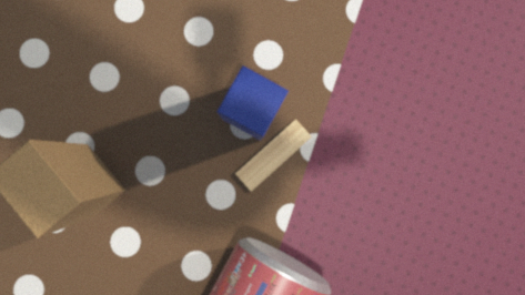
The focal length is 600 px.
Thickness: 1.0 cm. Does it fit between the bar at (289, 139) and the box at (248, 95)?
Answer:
Nope.
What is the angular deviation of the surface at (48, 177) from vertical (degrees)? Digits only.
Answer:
90
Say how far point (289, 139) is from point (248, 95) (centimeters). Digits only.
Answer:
9.2
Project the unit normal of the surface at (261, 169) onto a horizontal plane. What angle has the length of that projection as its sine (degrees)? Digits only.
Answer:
0
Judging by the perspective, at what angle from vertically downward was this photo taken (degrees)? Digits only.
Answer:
2
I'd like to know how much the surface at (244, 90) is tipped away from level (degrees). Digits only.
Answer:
0
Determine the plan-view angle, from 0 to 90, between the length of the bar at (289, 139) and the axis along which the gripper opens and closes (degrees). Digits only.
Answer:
41
